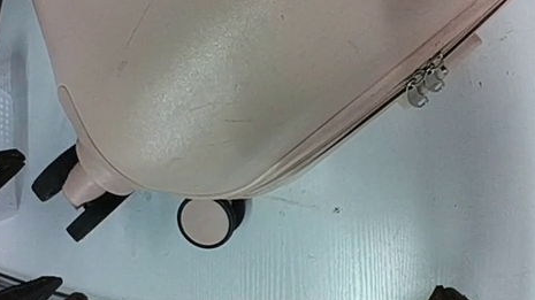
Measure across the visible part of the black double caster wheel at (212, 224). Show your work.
Physical size ≈ 5.8 cm
Opposite edges: (178, 224), (239, 224)
Size in pixels = 239 - 178 = 61 px
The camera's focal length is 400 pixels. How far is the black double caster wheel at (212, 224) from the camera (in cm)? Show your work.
Distance = focal length × physical size / size in pixels = 400 × 5.8 / 61 = 38.0 cm
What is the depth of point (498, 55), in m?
0.32
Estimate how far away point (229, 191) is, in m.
0.17
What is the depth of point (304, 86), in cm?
15.4
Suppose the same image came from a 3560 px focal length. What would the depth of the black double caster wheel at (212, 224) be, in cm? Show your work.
Distance = focal length × physical size / size in pixels = 3560 × 5.8 / 61 = 338.5 cm
